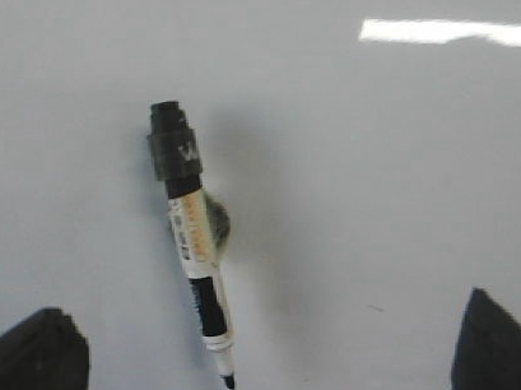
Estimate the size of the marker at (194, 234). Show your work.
Real span ≈ 13.7 cm
Edges: (162, 102), (233, 387)
Apparent span = sqrt((233 - 162)^2 + (387 - 102)^2) = 294 px
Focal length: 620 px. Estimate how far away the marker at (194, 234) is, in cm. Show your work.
Depth = focal length * real span / apparent span = 620 * 13.7 / 294 = 28.9 cm
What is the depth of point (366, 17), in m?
0.282
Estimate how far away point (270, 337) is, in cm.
31.7
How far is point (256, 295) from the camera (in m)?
0.313
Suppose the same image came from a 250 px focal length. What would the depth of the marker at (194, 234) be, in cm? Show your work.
Depth = focal length * real span / apparent span = 250 * 13.7 / 294 = 11.6 cm
